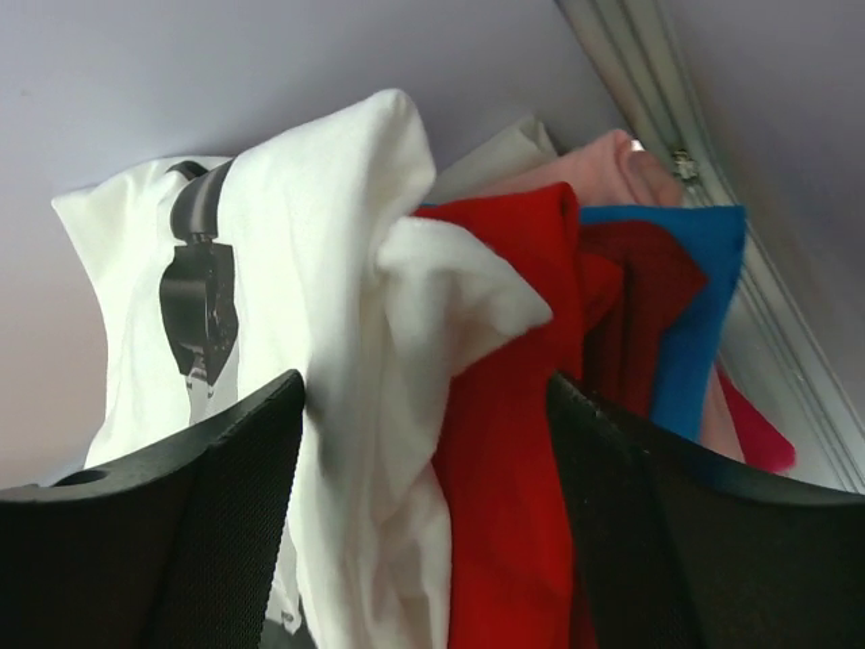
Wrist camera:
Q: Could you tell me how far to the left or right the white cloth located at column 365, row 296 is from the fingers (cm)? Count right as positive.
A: -1.5
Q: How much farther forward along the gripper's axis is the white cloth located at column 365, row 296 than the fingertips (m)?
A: 0.011
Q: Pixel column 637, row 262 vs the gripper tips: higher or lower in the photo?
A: higher
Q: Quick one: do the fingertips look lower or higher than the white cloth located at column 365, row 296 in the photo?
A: lower
